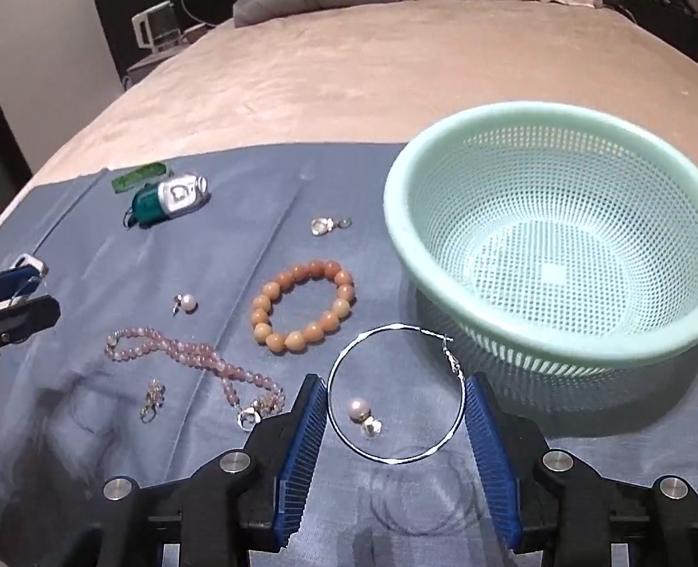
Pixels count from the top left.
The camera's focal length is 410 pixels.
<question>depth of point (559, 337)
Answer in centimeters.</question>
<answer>13.8 cm</answer>
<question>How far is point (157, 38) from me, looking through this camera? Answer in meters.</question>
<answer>1.414 m</answer>
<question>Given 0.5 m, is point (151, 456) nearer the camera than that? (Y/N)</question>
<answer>Y</answer>
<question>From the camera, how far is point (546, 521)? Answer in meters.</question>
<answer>0.056 m</answer>
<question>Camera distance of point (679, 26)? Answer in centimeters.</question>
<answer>90.5 cm</answer>
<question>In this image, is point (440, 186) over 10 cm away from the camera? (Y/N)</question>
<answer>Y</answer>
